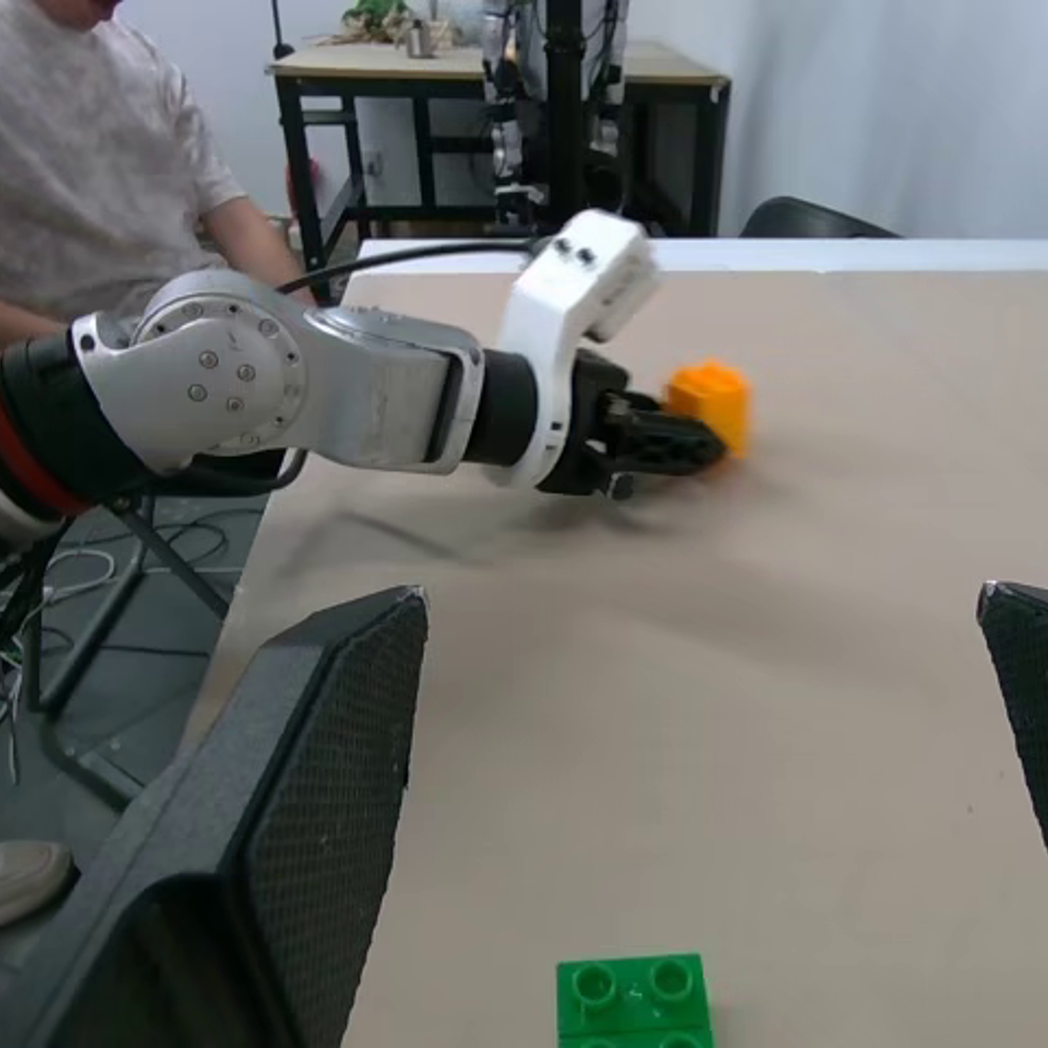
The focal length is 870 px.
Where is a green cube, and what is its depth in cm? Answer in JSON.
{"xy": [636, 1001], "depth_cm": 17.0}
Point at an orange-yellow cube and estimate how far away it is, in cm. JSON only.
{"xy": [708, 405], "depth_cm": 41.3}
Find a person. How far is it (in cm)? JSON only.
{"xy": [68, 151], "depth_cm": 98.1}
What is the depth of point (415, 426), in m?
0.326
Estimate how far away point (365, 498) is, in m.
0.395
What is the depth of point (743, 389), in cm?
41.8
